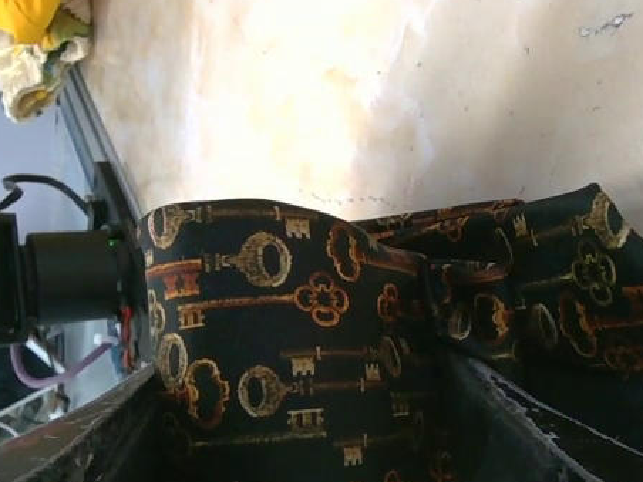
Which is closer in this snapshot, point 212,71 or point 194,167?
point 212,71

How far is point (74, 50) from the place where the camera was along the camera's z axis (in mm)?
501

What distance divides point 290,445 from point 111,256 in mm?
322

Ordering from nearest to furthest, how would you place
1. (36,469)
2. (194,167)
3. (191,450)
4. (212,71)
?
(36,469) → (191,450) → (212,71) → (194,167)

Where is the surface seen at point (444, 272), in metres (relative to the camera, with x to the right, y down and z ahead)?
(0.027, 0.007, 0.133)

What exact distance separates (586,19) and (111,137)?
41.7cm

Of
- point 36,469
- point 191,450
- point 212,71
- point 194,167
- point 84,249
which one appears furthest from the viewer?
point 84,249

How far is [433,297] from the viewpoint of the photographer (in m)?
0.13

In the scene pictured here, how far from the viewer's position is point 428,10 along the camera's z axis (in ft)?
0.54

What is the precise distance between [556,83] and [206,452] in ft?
0.34

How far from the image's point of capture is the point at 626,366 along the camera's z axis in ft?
0.37

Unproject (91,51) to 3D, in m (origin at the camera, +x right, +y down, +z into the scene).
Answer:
(-0.188, -0.154, 0.515)

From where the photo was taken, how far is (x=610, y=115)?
0.394ft

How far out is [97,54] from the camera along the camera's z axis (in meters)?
0.50

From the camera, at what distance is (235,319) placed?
114 mm

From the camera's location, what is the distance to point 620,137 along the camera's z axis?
0.12m

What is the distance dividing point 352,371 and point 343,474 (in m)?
0.02

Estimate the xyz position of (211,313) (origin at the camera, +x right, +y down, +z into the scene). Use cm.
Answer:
(-2.0, 1.4, 11.4)

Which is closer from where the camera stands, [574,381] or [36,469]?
[36,469]

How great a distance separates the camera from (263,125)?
0.25m

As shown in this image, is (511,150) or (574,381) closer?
(574,381)

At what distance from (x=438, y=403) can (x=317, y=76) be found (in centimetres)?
12.6

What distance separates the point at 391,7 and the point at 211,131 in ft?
0.47
